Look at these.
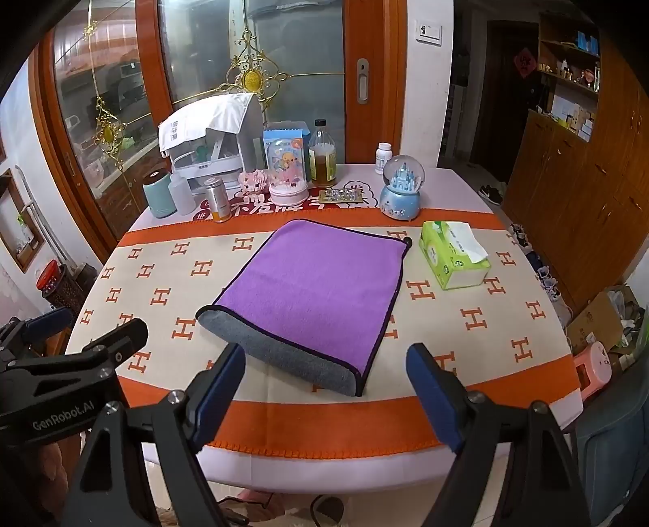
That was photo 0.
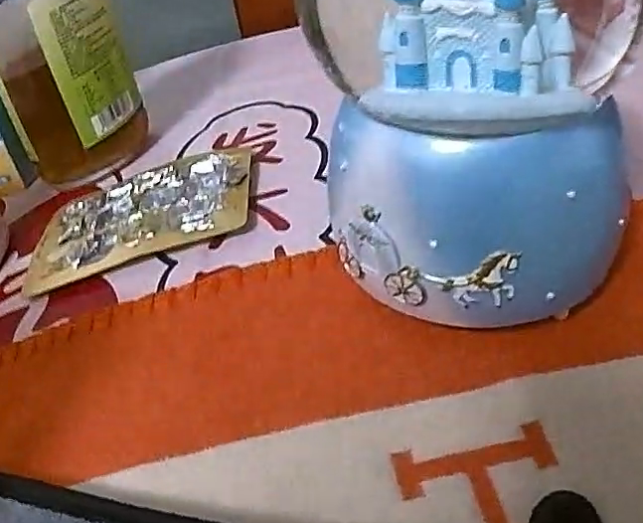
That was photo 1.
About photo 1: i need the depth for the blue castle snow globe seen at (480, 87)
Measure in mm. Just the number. 159
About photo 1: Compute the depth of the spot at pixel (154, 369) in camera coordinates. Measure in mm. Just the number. 213
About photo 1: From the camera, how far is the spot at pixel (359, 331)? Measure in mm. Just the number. 205
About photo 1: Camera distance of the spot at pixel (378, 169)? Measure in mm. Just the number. 170
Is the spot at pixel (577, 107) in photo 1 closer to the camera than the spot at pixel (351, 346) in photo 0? Yes
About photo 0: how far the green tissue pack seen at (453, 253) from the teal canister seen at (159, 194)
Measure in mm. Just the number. 773
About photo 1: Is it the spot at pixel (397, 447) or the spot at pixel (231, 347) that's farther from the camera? spot at pixel (231, 347)
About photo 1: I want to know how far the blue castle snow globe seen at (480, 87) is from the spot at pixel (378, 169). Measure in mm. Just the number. 36
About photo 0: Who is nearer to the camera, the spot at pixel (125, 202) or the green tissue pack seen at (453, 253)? green tissue pack seen at (453, 253)
